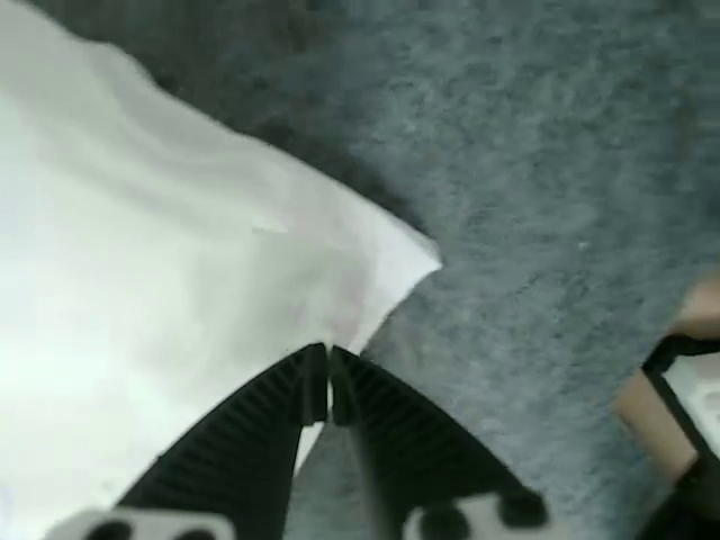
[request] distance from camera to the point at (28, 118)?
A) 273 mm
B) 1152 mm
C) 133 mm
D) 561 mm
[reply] C
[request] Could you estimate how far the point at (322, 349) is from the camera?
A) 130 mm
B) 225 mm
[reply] A
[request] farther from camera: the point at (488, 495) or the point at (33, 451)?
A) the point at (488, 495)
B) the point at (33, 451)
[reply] B
